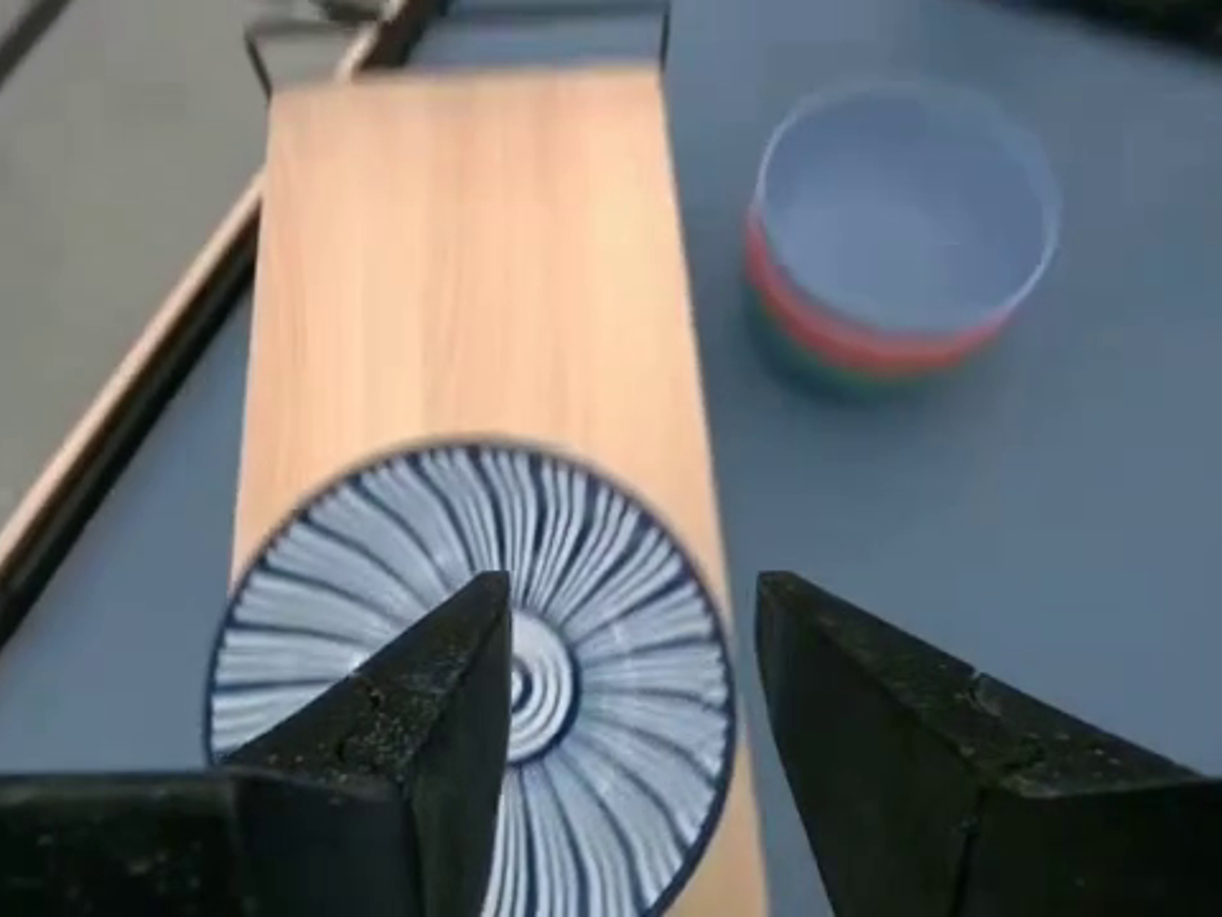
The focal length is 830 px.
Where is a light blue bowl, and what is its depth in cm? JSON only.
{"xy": [905, 182], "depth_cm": 46.9}
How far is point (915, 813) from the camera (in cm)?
6.7
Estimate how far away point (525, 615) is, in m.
0.265
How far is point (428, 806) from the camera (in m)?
0.063
